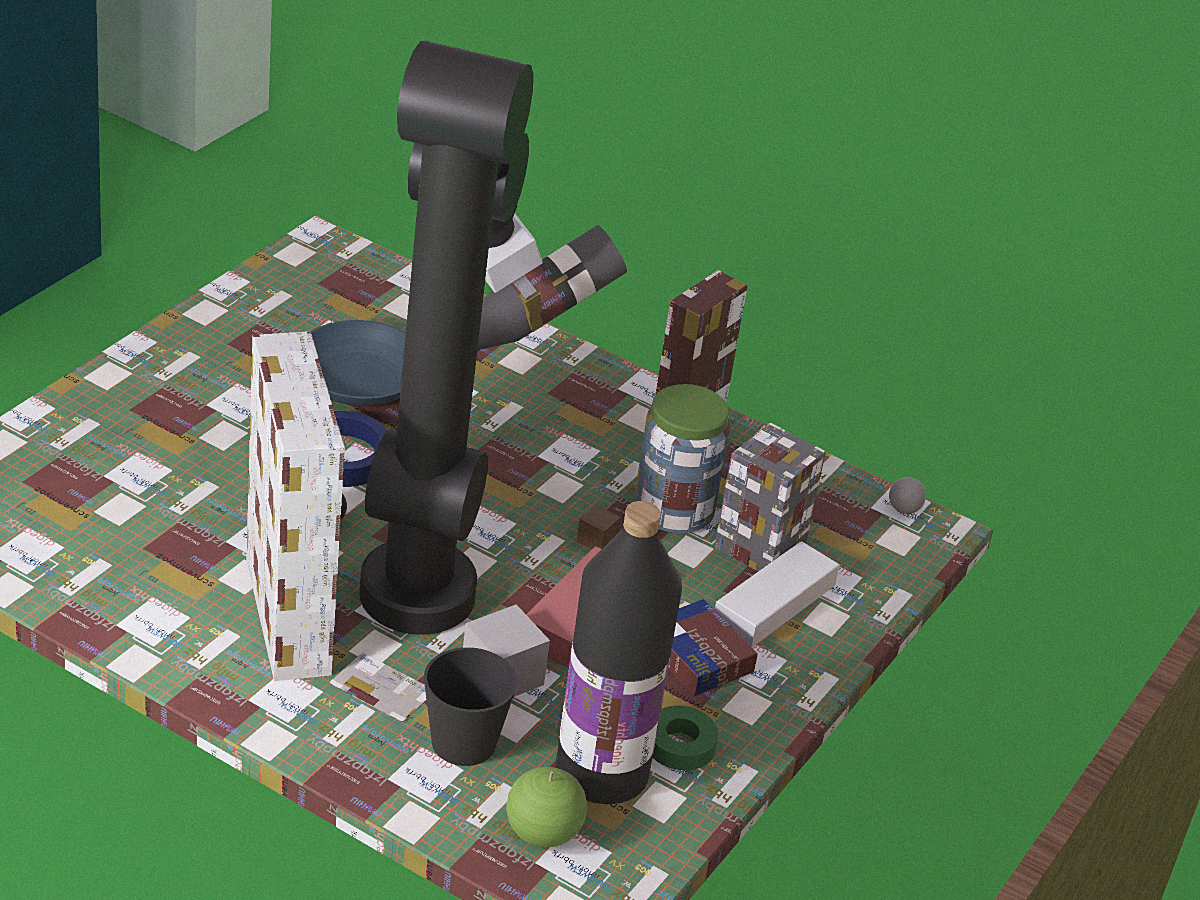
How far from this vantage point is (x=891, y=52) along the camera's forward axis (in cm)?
525.0

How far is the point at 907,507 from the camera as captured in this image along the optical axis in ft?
8.341

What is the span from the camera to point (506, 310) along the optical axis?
2.488m

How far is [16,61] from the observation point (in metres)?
3.854

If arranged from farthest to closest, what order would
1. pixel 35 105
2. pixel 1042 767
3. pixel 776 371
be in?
pixel 776 371
pixel 35 105
pixel 1042 767

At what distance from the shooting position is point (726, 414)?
7.987 feet

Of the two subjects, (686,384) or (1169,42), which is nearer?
(686,384)

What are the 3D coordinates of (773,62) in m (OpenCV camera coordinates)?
(0.377, -0.842, 5.151)

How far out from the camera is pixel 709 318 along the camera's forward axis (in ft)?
8.247

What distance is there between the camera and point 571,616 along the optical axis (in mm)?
2319

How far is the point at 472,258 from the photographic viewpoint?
2105 millimetres

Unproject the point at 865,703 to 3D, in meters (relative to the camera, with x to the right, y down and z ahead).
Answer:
(0.400, 0.381, 3.567)

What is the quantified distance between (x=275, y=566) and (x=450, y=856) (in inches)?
12.34

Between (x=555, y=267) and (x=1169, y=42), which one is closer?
(x=555, y=267)

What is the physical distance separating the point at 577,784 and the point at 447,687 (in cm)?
17.5

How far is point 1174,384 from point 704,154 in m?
1.074

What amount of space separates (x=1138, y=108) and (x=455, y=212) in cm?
340.5
